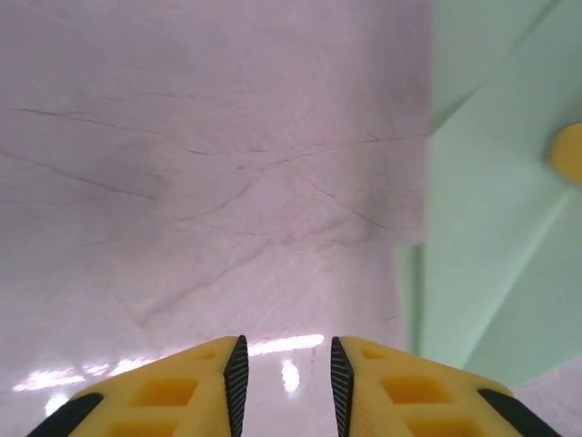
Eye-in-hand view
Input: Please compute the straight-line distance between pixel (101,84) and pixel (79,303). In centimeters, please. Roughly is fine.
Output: 8cm
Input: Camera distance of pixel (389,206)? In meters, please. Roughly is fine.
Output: 0.20m
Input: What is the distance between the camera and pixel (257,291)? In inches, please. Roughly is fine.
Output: 7in
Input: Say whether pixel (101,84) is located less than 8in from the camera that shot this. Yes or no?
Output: yes
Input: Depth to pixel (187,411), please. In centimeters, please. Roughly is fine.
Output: 6cm
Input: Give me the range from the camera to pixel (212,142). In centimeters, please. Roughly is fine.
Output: 15cm
